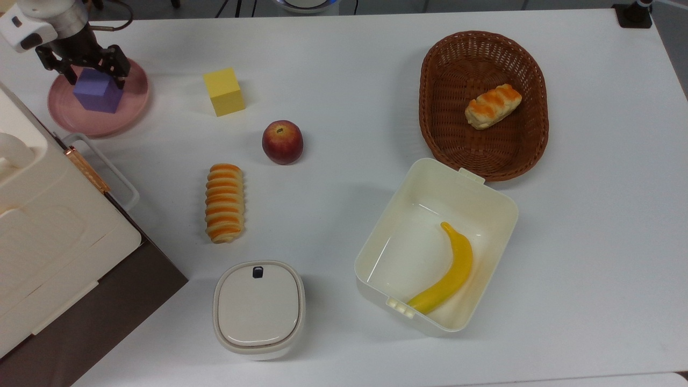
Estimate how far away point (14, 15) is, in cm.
73.9
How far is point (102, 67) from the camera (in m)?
0.874
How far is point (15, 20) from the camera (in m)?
0.737
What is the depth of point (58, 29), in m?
0.753
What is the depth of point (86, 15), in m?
0.786
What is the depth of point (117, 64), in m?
0.867
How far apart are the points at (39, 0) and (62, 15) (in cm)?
3.8
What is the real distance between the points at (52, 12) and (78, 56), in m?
0.105
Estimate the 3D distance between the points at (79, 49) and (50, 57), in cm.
10.8
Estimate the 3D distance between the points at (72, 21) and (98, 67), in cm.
12.6
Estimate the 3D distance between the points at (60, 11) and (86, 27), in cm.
7.8
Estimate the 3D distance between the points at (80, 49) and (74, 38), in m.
0.027
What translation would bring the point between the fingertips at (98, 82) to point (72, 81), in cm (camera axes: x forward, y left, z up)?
-1.3, 4.2, -0.1
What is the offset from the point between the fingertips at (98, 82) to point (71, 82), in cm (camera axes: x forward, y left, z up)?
-1.5, 4.4, -0.3
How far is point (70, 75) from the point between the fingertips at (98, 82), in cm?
4.7
